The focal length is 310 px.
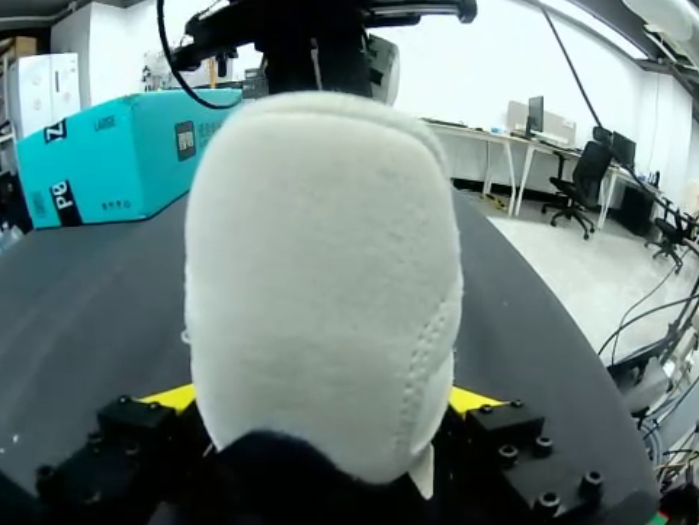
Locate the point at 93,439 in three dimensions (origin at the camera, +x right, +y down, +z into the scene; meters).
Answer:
(-0.067, 0.047, 0.049)

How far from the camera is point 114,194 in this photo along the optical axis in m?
0.29

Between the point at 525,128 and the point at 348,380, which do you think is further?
the point at 525,128

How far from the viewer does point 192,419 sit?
0.08 meters

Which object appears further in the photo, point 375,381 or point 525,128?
point 525,128

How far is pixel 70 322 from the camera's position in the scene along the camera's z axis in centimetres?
15.0

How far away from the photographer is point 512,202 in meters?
2.70

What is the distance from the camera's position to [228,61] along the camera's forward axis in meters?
2.02

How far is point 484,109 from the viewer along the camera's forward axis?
2.70m

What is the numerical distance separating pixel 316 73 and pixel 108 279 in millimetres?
228

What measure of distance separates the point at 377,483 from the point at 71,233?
1.478ft

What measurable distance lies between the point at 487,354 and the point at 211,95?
1.771ft

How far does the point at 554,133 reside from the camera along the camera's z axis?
9.014 ft

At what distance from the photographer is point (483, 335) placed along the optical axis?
0.17m

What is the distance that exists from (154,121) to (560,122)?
154.62 inches

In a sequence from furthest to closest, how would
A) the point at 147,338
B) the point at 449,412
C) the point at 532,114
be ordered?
the point at 532,114 > the point at 147,338 > the point at 449,412

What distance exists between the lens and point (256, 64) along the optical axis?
232.1 cm

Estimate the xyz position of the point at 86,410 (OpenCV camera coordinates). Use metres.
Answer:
(-0.132, 0.075, 0.098)

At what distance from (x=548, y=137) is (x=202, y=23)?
3.61 metres

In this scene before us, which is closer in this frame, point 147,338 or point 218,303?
point 218,303

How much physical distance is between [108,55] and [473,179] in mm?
4355

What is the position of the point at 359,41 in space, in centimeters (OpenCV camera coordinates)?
(0.7, -9.7, 10.9)

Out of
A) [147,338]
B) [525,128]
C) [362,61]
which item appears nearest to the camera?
[362,61]
